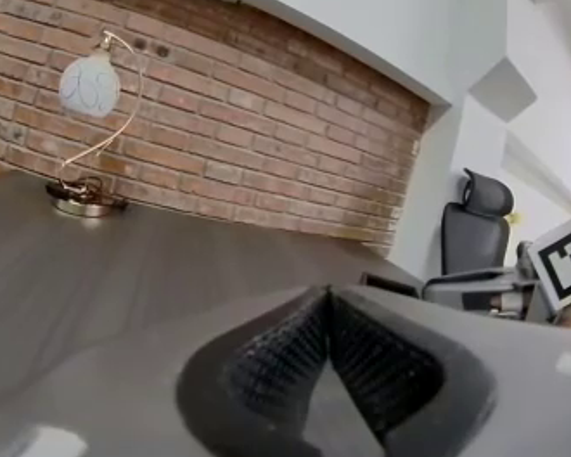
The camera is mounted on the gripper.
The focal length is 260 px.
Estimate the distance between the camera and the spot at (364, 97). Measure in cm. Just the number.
85.1
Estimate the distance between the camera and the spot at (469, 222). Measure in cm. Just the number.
82.8
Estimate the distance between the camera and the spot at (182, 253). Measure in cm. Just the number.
54.5
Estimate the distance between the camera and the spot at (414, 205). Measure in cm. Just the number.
102.3
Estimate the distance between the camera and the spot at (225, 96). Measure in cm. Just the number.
70.6
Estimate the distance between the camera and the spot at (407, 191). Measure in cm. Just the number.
106.2
